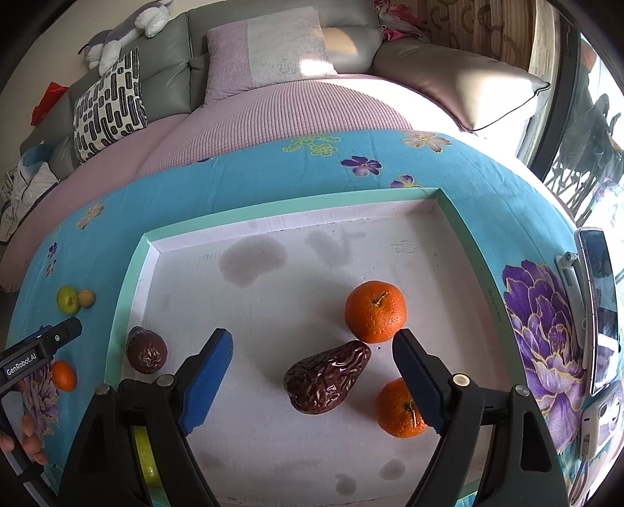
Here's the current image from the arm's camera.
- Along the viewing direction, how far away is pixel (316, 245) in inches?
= 7.8
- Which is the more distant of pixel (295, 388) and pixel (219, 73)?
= pixel (219, 73)
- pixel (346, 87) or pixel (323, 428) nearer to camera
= pixel (323, 428)
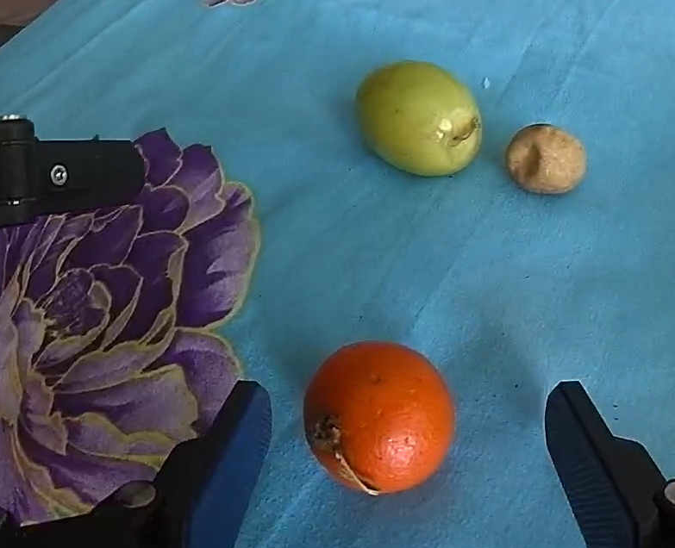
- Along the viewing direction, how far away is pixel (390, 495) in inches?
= 4.8
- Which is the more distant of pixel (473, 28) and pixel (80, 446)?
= pixel (473, 28)
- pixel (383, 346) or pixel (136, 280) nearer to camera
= pixel (383, 346)
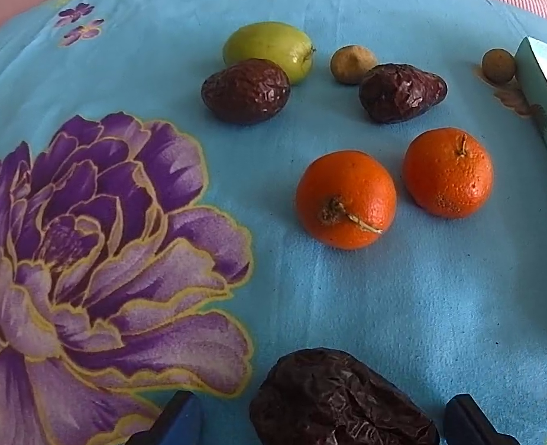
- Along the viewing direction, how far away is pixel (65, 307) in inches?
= 4.8
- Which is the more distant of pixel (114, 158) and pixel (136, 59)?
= pixel (136, 59)
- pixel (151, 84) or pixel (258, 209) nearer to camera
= pixel (258, 209)
